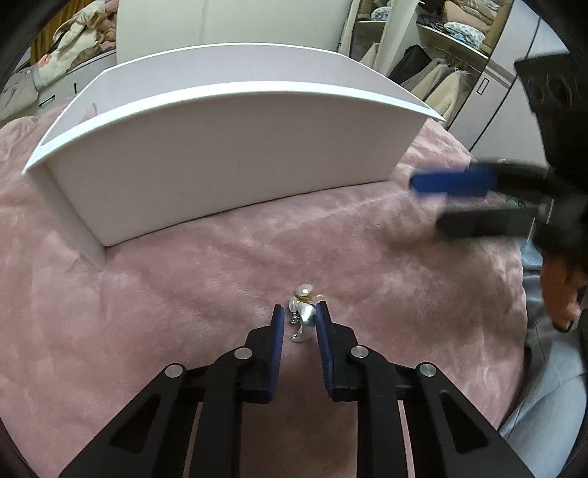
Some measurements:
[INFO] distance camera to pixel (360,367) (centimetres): 7.0
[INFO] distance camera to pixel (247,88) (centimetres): 7.7
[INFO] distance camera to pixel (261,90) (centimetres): 7.9
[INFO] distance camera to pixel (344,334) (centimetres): 9.1
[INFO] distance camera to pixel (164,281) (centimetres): 12.1
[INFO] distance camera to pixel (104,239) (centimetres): 11.5
